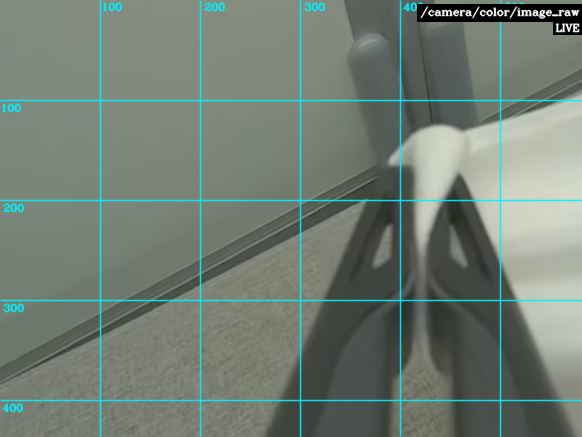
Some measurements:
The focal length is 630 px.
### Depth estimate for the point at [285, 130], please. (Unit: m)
Maybe 0.578m.

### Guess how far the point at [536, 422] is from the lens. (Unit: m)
The point at [536, 422] sits about 0.063m away.

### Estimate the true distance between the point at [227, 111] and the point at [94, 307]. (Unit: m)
I'd say 0.236m.

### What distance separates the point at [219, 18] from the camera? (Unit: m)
Roughly 0.479m.

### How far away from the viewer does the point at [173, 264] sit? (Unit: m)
I'd say 0.640m.

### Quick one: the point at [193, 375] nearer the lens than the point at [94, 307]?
Yes.

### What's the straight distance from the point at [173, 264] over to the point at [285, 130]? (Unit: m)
Best guess: 0.173m.

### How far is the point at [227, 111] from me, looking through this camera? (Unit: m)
Estimated at 0.542m.

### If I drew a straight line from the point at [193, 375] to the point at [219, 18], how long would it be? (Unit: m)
My estimate is 0.317m.

